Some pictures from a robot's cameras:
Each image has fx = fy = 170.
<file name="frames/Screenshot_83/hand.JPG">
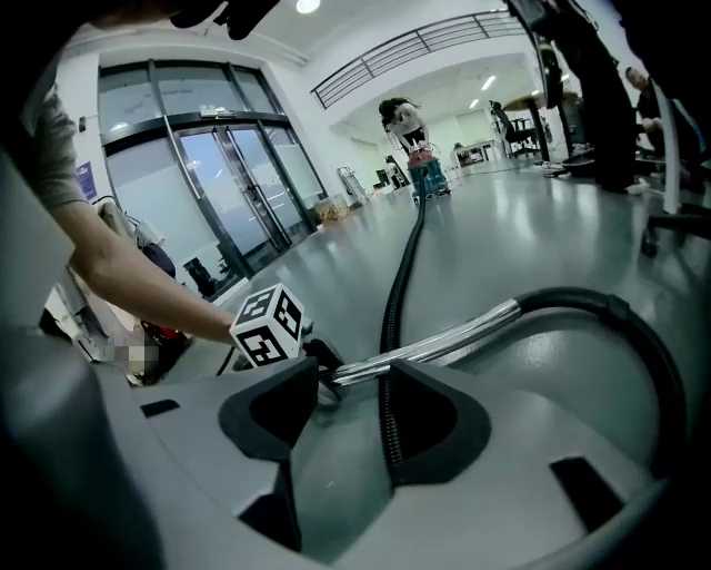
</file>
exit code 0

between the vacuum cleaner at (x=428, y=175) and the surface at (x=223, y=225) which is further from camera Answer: surface at (x=223, y=225)
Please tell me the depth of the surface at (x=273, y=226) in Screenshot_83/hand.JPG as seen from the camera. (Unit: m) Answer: 2.55
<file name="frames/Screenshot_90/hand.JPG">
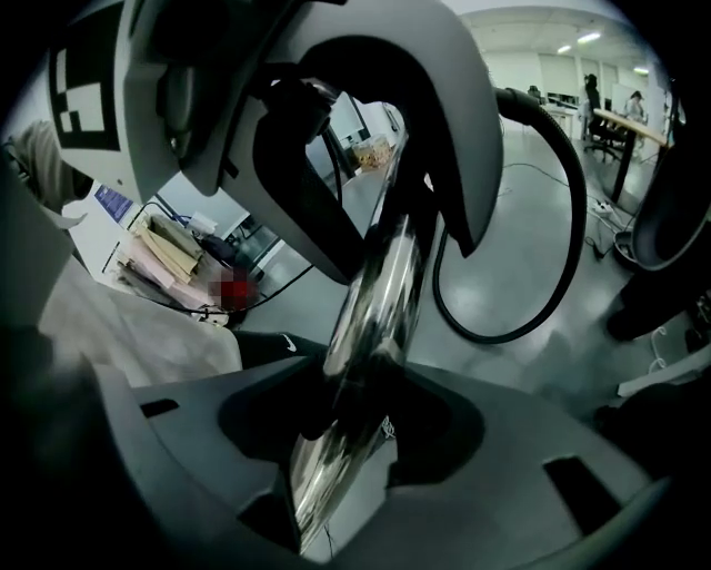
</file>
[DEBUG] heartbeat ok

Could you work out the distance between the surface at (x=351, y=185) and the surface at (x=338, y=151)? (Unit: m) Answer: 0.70
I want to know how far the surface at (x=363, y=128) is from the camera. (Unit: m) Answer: 2.78
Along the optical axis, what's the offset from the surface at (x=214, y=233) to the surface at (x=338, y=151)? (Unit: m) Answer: 0.74
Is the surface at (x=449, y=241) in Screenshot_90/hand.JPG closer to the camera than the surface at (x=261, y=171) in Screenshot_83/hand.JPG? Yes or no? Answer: Yes
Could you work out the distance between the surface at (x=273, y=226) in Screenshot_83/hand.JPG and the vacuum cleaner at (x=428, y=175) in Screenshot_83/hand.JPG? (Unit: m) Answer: 2.33
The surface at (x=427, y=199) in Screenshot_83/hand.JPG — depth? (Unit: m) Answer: 1.42
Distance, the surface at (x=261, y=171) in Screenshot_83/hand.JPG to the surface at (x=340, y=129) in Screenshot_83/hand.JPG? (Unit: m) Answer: 3.29
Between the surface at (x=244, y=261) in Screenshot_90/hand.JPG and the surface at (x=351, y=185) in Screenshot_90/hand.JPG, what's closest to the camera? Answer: surface at (x=244, y=261) in Screenshot_90/hand.JPG
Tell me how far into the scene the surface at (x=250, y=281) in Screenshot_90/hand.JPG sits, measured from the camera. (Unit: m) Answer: 2.13
